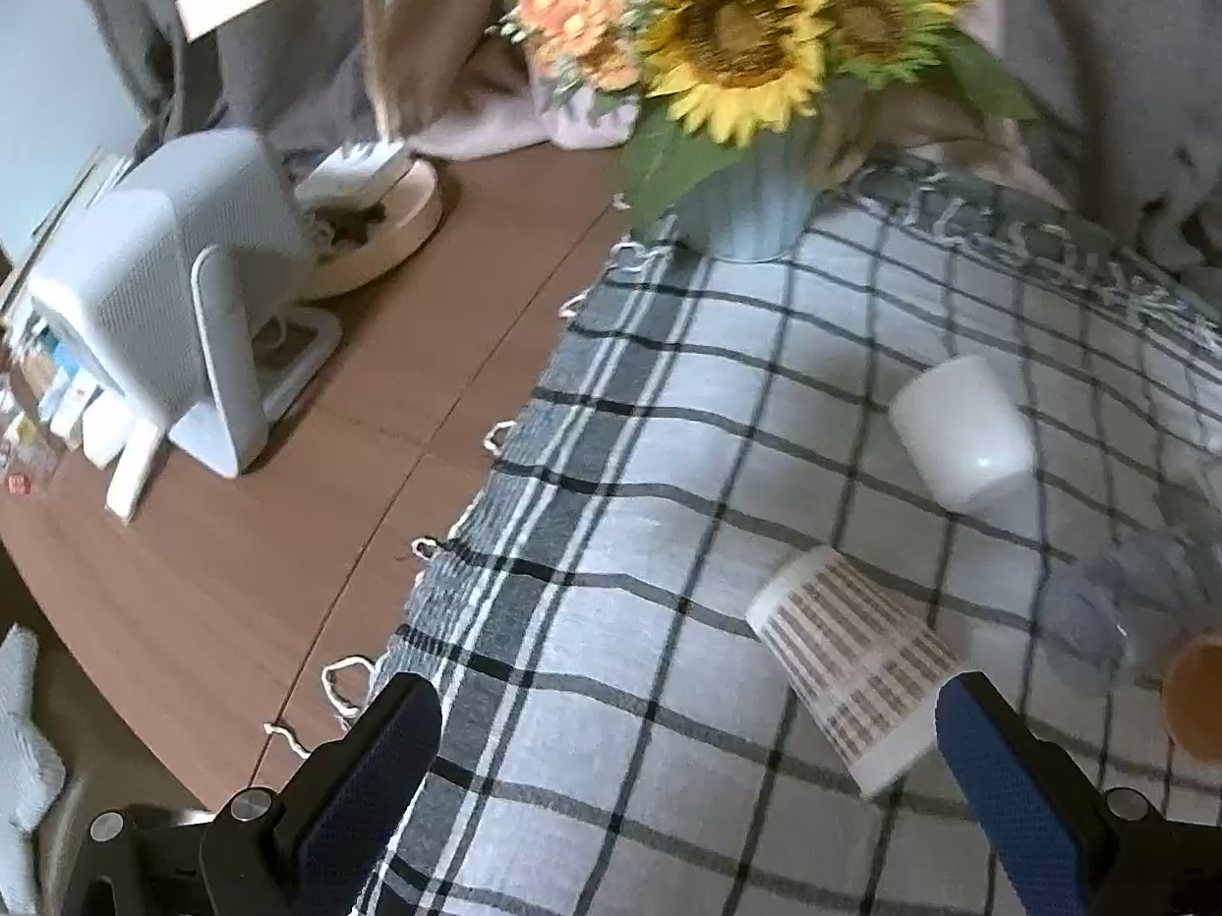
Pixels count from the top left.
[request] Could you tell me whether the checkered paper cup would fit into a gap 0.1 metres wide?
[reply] Yes.
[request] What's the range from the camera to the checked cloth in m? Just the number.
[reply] 0.229
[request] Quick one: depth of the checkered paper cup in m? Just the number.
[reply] 0.214
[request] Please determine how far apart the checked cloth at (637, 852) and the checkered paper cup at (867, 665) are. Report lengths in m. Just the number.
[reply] 0.127
